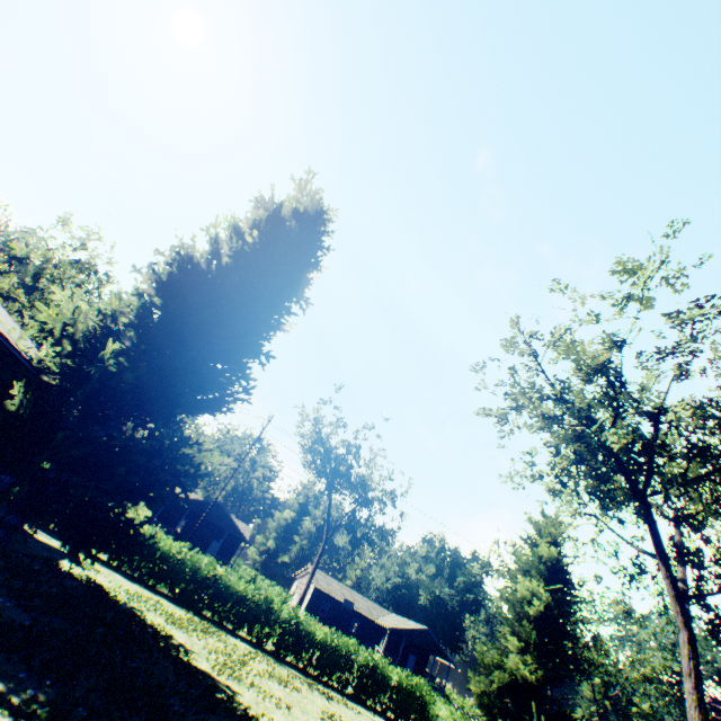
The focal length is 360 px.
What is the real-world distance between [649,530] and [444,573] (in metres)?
60.6

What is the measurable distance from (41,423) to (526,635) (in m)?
28.9

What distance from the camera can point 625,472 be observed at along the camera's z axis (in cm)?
1752

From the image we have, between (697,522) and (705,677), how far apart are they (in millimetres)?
82535

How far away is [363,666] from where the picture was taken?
19891mm

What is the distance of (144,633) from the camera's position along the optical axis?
10617mm

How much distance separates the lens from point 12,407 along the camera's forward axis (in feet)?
31.3

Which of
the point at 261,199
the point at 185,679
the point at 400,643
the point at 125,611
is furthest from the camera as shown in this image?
the point at 400,643

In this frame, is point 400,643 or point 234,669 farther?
point 400,643

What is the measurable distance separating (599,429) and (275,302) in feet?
56.7

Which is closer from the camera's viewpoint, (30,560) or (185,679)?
(185,679)

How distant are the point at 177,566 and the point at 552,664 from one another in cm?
2439

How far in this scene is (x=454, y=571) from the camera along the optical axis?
2768 inches

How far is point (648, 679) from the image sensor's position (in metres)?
57.5

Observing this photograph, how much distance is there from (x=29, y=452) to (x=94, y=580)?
6.25m

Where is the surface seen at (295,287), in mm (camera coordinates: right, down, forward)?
(-3422, -3839, 19047)

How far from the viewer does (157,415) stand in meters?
13.4

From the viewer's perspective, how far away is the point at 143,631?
10.9 metres

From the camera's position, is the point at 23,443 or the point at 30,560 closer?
the point at 23,443

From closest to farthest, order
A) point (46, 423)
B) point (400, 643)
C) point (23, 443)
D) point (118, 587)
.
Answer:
1. point (23, 443)
2. point (46, 423)
3. point (118, 587)
4. point (400, 643)

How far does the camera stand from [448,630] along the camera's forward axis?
2447 inches

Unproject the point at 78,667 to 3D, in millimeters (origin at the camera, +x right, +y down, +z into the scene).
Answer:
(-5394, 5868, 6891)

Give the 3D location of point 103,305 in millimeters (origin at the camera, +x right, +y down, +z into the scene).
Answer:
(-8982, -1906, 12578)
